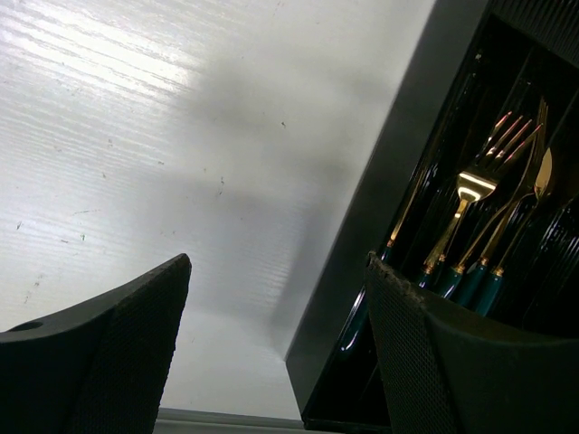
1. The teal handle at pixel (471, 282) vs. the gold fork at pixel (477, 181) — which is nearer the gripper?
gold fork
